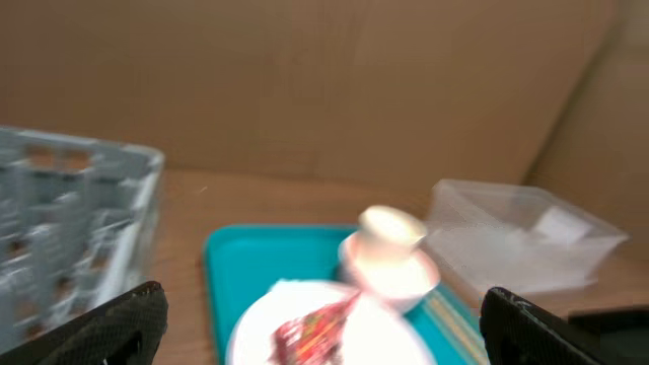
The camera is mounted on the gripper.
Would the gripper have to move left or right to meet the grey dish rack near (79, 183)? left
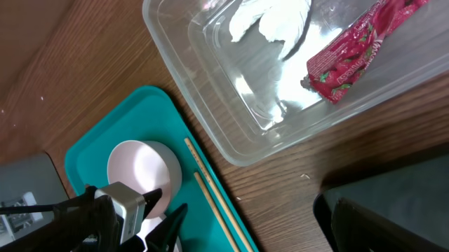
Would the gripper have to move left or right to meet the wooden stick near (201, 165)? left
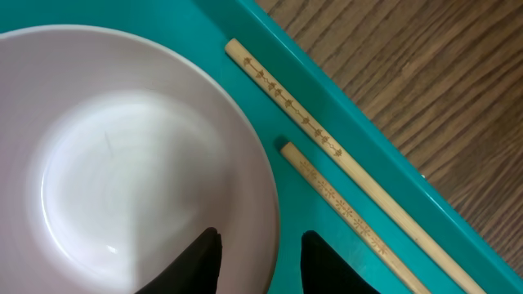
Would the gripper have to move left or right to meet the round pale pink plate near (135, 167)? left
